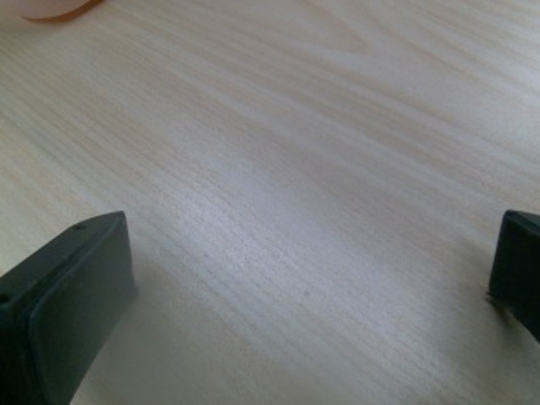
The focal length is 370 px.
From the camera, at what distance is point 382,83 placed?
125 mm

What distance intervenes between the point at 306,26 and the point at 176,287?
10.6 cm

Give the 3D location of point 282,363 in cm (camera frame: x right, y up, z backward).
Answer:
(0.3, -3.9, -8.9)

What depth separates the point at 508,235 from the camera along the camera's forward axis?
0.077 m

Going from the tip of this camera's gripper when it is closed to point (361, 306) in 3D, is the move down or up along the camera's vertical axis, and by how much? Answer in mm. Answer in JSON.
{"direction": "down", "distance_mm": 20}

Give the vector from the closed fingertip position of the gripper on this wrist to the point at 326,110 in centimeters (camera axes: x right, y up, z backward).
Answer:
(0.7, 3.7, -0.9)

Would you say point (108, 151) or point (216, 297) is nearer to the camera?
point (216, 297)

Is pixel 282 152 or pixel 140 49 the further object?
pixel 140 49

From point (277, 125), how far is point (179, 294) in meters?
0.060

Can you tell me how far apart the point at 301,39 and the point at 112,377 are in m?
0.123

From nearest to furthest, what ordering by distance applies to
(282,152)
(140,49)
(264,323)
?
(264,323), (282,152), (140,49)

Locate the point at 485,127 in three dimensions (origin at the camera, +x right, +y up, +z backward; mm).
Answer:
(69, 24, -116)

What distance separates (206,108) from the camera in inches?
4.83

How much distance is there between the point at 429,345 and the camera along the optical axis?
0.089m

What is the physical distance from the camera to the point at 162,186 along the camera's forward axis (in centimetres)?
11.1

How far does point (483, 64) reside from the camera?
0.419ft

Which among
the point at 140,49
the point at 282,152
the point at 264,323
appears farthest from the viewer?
the point at 140,49

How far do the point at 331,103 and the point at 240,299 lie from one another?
7.0 centimetres

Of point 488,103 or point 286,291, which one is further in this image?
point 488,103

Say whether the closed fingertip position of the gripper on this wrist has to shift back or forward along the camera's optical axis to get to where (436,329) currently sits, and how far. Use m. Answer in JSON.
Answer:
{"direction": "back", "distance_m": 0.021}

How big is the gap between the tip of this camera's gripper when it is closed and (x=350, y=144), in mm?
28

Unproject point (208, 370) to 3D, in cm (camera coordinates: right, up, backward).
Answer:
(-1.5, -4.1, -8.9)

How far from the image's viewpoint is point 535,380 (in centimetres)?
8.0

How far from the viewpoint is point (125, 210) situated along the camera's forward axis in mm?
108

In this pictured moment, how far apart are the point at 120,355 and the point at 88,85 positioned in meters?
0.092

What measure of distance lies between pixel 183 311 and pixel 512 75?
0.435 feet

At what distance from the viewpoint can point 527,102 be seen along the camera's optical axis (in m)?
0.120
